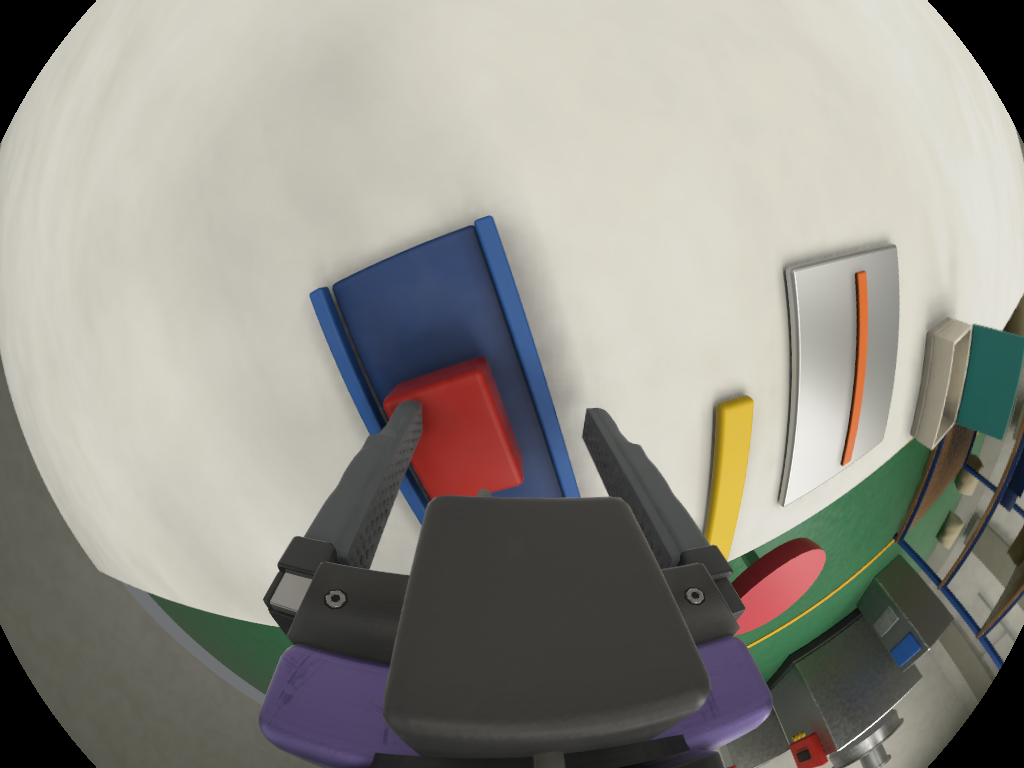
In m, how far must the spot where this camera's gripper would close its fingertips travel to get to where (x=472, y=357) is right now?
0.041

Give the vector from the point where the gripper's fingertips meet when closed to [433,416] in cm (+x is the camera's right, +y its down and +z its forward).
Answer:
(-3.5, -0.2, -0.2)

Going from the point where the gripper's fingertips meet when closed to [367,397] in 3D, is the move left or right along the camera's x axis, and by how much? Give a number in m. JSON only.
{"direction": "left", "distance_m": 0.079}

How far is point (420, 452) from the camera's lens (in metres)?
0.172

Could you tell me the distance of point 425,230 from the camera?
17.1 cm

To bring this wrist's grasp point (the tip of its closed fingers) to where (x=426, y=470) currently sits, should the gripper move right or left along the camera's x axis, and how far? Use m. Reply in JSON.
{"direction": "left", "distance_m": 0.042}

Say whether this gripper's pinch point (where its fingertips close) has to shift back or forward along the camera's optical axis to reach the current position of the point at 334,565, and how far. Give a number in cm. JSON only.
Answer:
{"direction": "back", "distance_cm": 11.3}

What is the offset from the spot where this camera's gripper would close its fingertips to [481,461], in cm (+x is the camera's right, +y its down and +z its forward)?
(-1.2, 2.2, 0.6)

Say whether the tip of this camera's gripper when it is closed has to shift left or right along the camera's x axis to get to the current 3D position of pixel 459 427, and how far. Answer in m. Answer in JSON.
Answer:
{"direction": "left", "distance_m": 0.022}

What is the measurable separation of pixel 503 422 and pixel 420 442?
4.4cm

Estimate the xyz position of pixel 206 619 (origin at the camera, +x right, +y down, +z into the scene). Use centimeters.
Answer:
(-318.4, 245.4, 189.1)

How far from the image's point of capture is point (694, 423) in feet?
0.699

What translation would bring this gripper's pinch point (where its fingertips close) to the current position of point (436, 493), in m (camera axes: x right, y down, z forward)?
(-0.038, 0.043, 0.014)

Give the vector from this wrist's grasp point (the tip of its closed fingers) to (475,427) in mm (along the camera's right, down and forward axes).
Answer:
(-14, 4, 0)

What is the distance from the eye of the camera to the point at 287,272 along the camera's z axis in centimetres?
17.6

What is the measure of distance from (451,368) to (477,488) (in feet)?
0.219

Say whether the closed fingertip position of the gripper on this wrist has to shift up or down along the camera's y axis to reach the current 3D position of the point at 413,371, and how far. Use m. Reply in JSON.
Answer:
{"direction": "up", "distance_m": 0.025}

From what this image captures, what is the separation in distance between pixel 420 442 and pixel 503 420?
0.045 m

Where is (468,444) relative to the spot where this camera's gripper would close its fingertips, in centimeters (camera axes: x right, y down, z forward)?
(-1.8, 1.3, 0.3)

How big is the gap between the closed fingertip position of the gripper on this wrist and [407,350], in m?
0.068
